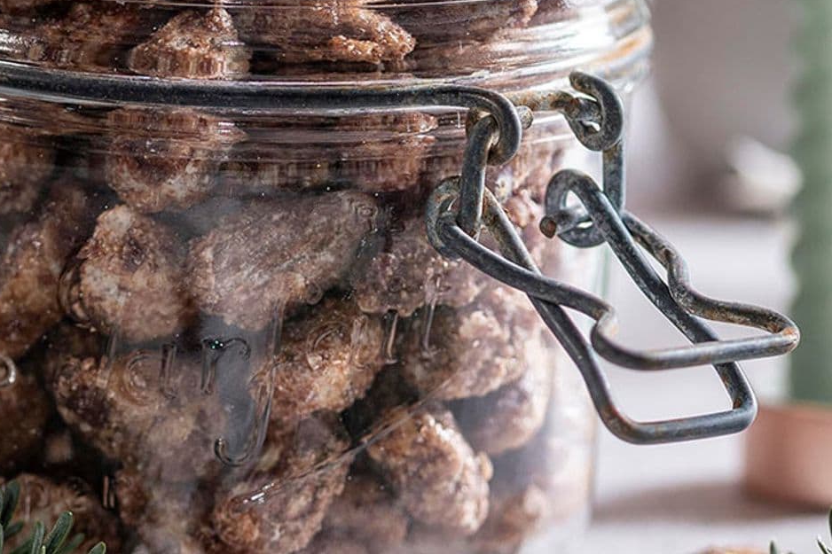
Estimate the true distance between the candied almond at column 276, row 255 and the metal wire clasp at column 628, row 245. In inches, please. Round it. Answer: 2 inches
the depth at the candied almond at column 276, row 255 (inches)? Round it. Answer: 11 inches
